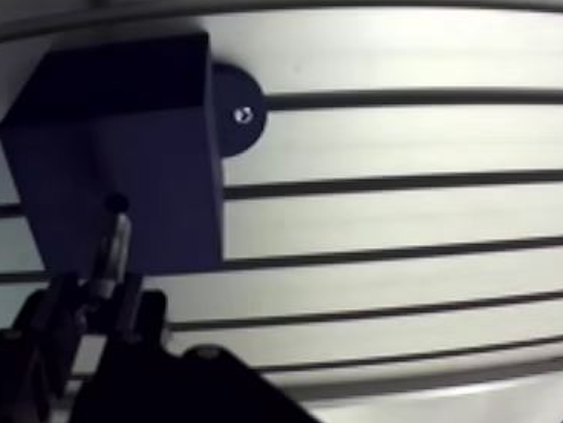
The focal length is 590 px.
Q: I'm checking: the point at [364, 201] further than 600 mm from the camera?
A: No
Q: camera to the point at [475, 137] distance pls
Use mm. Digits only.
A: 289
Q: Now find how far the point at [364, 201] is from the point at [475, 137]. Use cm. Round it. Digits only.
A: 7
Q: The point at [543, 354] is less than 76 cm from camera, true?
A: Yes
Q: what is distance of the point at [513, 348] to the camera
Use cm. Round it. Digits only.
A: 41
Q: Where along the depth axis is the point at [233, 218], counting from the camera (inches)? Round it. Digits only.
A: 12
